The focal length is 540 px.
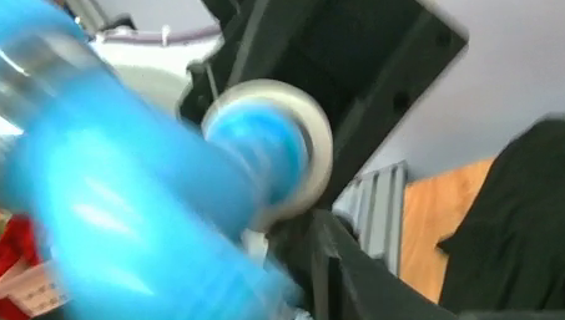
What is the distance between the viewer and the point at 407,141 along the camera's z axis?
78.2cm

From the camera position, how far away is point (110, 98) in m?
0.08

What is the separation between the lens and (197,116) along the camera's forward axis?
0.762ft

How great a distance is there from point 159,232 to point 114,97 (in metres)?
0.03

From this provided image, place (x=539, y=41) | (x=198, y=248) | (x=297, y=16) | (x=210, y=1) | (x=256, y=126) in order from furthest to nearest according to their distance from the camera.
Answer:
(x=539, y=41) > (x=210, y=1) > (x=297, y=16) > (x=256, y=126) > (x=198, y=248)

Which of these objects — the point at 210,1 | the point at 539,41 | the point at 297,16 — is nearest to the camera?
the point at 297,16

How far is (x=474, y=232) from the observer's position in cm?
56.7

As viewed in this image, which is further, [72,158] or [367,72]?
[367,72]

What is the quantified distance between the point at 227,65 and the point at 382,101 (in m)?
0.07

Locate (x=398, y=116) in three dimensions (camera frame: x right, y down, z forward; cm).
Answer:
(4.7, -1.8, 21.5)

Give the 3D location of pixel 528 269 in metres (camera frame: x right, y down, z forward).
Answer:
(0.227, 0.101, 0.493)

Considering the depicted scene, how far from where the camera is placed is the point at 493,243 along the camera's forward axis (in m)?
0.54

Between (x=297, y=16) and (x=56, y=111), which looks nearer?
(x=56, y=111)

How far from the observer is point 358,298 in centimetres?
8.5

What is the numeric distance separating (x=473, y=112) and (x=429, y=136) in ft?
0.23

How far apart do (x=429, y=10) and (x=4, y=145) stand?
19.2cm

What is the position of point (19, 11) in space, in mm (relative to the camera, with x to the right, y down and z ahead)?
(-37, -21, 75)

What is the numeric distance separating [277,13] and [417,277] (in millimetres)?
452

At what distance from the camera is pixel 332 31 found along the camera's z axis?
0.23 metres

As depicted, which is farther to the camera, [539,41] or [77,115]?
[539,41]

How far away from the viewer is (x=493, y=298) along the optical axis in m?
0.49

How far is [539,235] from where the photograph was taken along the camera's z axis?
513 millimetres

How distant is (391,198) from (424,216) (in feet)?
0.25
